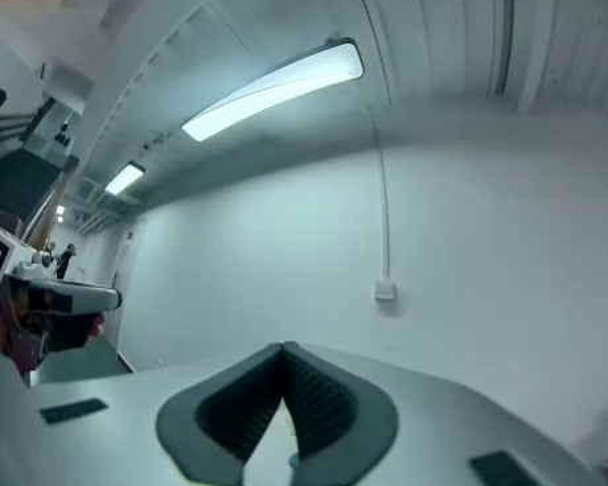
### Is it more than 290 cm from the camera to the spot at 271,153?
No.

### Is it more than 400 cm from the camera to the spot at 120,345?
No.

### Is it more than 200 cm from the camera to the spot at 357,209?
No.

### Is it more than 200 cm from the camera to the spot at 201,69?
No.

